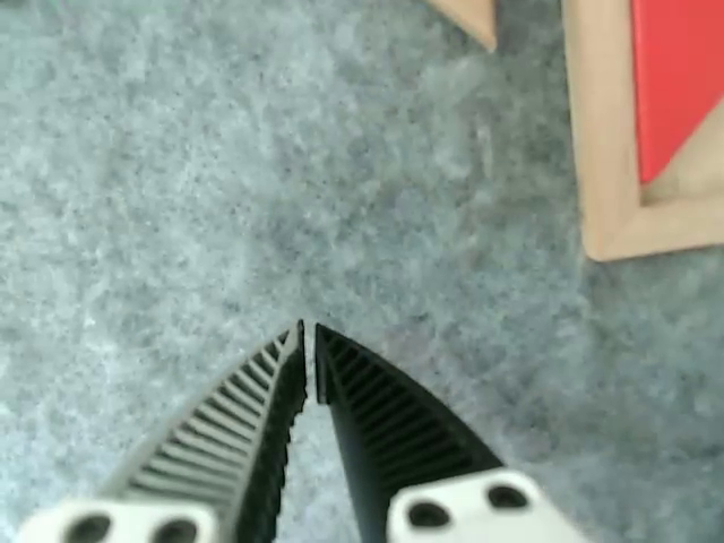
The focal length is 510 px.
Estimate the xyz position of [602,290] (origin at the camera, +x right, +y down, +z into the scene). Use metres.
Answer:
(0.061, 0.005, 0.125)

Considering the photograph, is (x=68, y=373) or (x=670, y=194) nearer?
(x=670, y=194)

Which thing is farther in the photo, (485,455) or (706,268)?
(706,268)

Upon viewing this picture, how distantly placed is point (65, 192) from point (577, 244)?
124mm

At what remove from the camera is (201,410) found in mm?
93

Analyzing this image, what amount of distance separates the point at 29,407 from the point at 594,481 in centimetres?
15.6

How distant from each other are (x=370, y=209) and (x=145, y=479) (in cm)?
7.4

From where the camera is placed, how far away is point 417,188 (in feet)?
0.40

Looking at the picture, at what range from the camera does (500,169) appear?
12.0 centimetres

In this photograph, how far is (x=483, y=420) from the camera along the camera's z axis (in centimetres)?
13.7

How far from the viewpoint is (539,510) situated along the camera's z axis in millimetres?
71

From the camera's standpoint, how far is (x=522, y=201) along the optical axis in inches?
4.78

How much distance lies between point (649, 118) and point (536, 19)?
0.103 ft

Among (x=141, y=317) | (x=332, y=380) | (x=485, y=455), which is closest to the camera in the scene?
(x=485, y=455)

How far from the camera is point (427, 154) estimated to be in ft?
0.39

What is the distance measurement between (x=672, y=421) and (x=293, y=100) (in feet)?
0.41

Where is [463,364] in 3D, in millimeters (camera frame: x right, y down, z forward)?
(29, 25, 133)

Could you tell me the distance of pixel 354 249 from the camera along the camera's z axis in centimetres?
12.7

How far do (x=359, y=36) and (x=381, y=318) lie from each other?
66 mm

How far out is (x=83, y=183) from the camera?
125mm

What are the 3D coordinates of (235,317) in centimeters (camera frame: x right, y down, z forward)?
(-3.0, 1.3, 13.3)

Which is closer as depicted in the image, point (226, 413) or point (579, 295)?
point (226, 413)

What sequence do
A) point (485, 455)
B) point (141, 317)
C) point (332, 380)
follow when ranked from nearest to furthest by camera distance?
point (485, 455) → point (332, 380) → point (141, 317)
